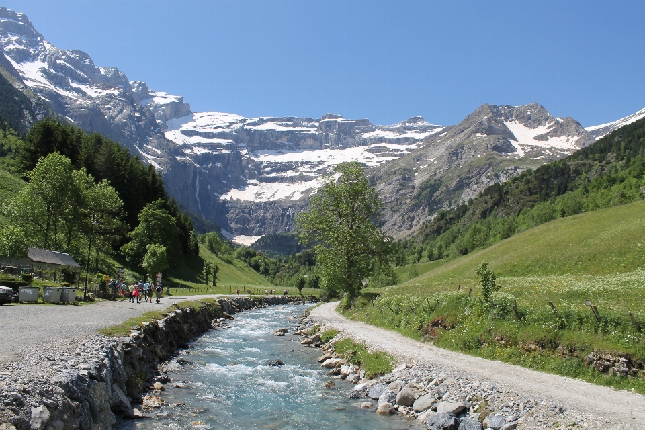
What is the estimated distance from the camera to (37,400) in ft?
32.5

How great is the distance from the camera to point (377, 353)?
24.5 meters

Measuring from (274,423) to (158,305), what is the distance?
101 ft

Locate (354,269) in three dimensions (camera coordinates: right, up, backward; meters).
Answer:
(3.85, -6.53, -49.34)

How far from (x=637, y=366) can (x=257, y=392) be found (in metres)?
16.6

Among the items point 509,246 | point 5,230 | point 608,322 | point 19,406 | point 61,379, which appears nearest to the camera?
point 19,406

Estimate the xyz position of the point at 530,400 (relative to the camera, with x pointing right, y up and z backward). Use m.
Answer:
(7.29, -6.49, -14.34)

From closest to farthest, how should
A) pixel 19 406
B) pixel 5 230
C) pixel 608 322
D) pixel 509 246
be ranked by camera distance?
pixel 19 406 < pixel 608 322 < pixel 5 230 < pixel 509 246

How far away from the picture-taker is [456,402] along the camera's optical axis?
15938 mm

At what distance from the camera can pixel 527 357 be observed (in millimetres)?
20234

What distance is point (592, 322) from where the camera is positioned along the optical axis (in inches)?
749

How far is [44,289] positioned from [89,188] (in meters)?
47.8

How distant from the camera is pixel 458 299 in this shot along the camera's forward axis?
28453mm

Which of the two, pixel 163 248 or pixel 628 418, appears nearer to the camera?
pixel 628 418

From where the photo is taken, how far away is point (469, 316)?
86.0ft

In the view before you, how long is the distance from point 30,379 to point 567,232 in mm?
66559

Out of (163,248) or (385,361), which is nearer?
(385,361)

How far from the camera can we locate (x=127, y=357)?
63.2 ft

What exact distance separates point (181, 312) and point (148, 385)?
18.9 meters

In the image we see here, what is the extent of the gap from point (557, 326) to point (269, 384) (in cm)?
1498

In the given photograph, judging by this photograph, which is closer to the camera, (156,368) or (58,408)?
(58,408)

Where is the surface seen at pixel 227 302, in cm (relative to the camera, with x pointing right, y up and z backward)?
(-1505, -1388, -6475)

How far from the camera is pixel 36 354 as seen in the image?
14453mm
